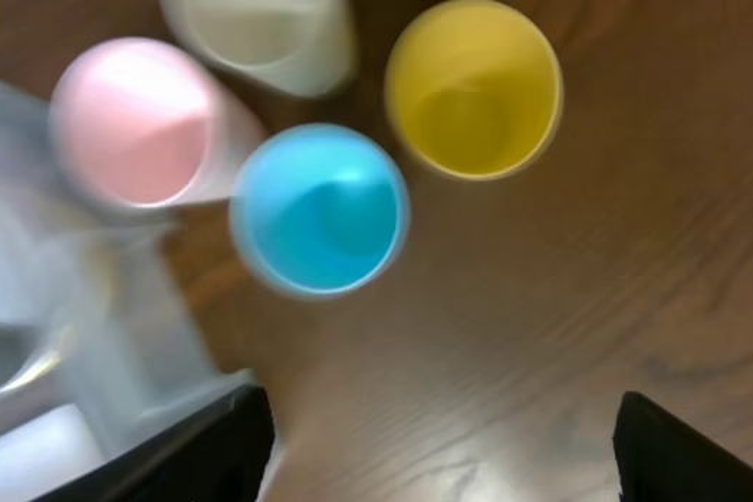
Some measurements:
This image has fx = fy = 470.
Input: The blue cup at [321, 200]: how far in front of the fingers, along the direction the hand points? Reply in plain English.
Output: 19.9 cm.
Input: Current distance from fingertips to the yellow cup at [474, 78]? Reply in plain English.
Output: I'd put it at 23.1 cm.
Input: Is the blue cup at [321, 200] leftward or rightward of the gripper? Reply in plain English.
Output: Left, no doubt.
